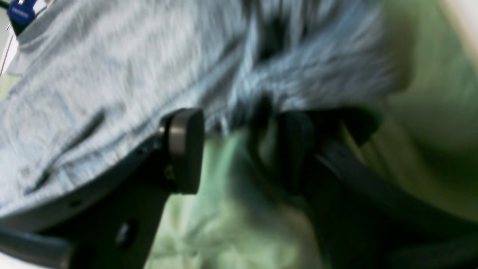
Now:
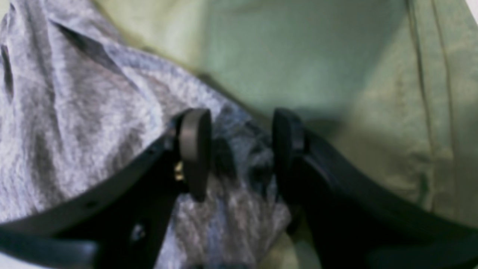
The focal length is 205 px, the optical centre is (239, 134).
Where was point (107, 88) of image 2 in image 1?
hidden
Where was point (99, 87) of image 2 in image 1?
hidden
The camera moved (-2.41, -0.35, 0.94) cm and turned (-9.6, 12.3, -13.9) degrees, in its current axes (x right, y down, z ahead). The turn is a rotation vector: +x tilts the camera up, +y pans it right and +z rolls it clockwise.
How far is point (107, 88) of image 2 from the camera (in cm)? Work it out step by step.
In image 1: hidden, so can't triangulate
Depth by eye ≈ 13.9 cm
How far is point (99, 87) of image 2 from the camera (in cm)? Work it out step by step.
In image 1: hidden, so can't triangulate
Depth by eye ≈ 14.0 cm
